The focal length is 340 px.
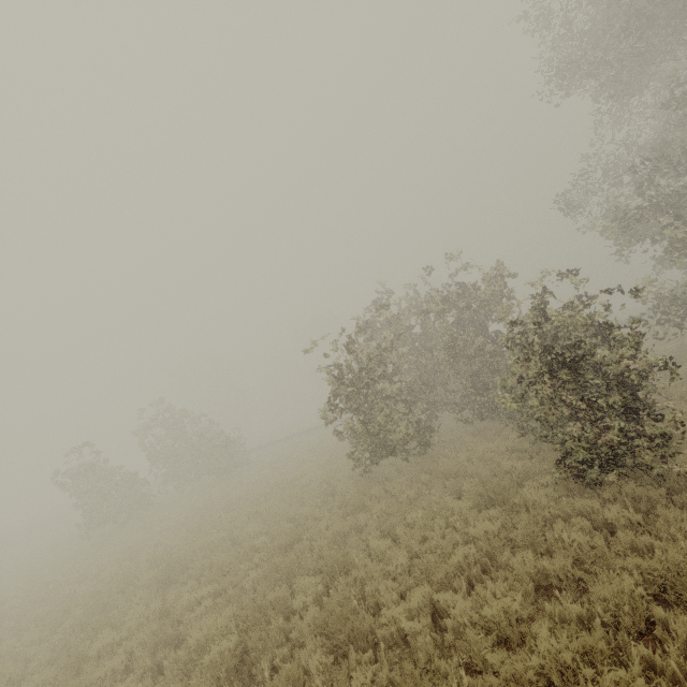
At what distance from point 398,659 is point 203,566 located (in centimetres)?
766

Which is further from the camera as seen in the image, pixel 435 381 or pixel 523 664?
pixel 435 381

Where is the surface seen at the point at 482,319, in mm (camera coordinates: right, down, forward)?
(5549, -964, 13711)

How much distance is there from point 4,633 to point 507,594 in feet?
51.3

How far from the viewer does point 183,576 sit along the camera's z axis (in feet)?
32.6

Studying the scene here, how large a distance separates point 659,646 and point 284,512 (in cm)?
1137

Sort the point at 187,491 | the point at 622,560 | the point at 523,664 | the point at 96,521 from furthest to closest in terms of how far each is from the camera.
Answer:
the point at 187,491
the point at 96,521
the point at 622,560
the point at 523,664

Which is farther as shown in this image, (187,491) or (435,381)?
(187,491)

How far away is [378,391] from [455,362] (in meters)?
3.88

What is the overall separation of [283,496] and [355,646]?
10.1 m

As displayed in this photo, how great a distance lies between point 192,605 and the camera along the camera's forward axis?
8.66m

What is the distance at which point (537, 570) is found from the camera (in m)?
5.70

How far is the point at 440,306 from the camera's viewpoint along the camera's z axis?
1332 centimetres

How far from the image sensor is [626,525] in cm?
589

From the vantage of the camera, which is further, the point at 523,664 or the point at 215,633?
the point at 215,633

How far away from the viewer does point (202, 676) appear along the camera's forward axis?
19.1 ft

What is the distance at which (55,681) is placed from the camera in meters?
7.39

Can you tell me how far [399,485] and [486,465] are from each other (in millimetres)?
2810

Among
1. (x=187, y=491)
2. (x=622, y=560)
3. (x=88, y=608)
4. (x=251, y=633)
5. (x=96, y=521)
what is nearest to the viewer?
(x=622, y=560)

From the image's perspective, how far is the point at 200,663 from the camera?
6398 mm

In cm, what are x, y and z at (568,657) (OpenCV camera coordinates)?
(247, 344, 377)

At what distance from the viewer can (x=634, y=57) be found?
12.2 meters
